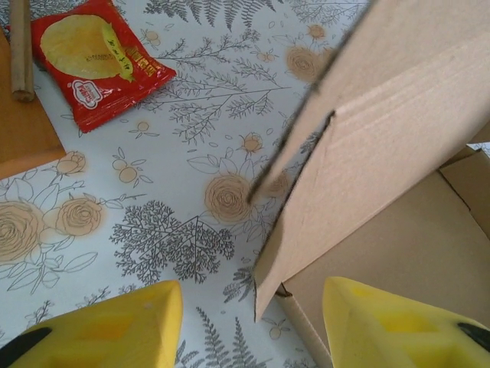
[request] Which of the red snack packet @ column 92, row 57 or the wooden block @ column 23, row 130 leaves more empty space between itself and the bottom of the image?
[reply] the red snack packet
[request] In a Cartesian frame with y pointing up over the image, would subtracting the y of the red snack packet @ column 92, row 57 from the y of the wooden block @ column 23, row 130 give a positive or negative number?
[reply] negative
